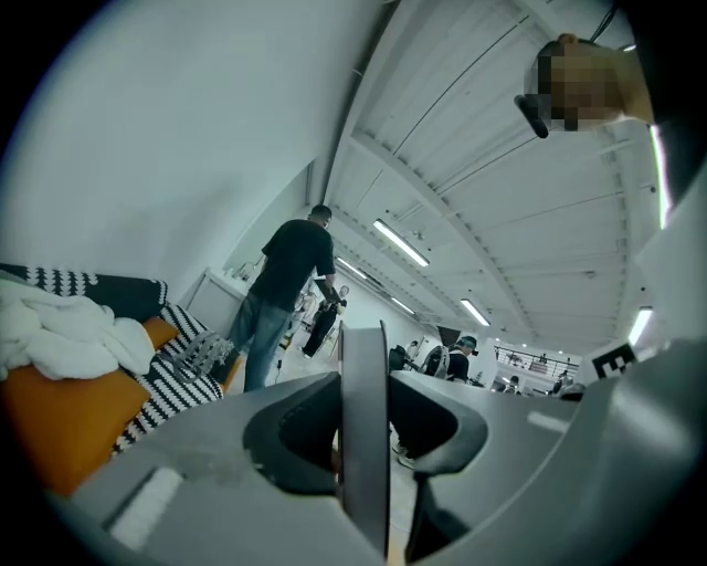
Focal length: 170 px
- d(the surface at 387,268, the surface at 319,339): 2.42 m
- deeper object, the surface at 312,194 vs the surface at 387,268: the surface at 387,268
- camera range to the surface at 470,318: 3.88 m
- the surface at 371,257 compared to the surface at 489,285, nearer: the surface at 489,285
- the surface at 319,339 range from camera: 2.98 m
